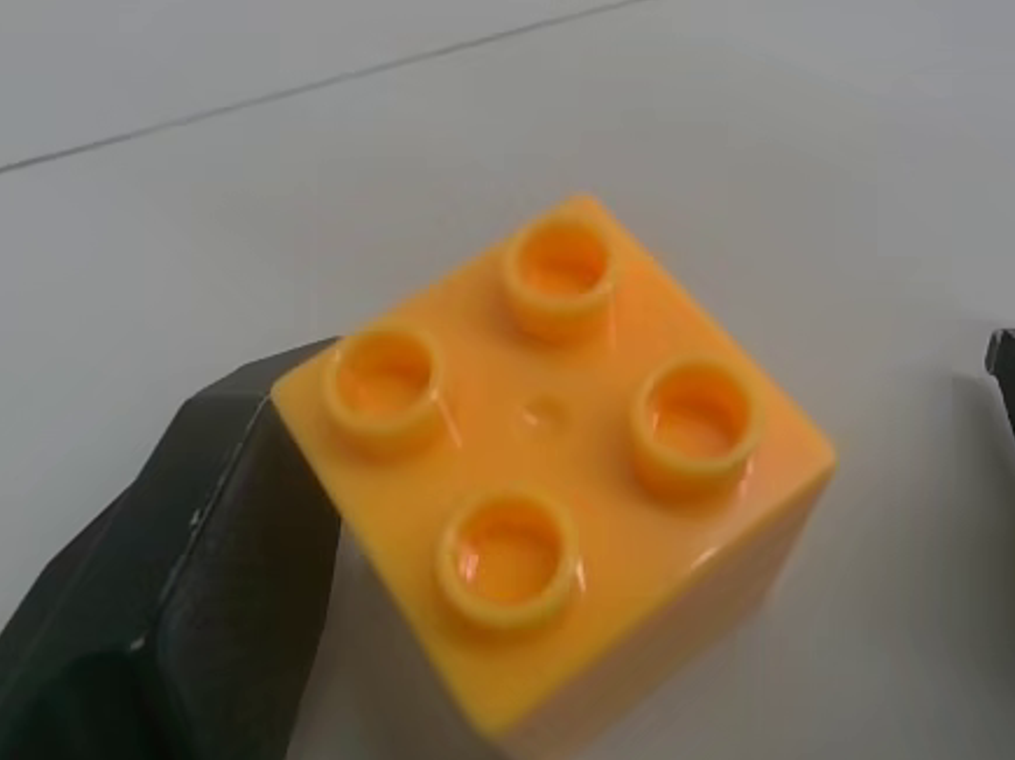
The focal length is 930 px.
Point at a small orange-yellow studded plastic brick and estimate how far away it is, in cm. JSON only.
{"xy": [570, 479], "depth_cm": 7.3}
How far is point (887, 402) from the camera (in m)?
0.110
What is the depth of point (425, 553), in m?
0.070
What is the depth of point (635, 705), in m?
0.092
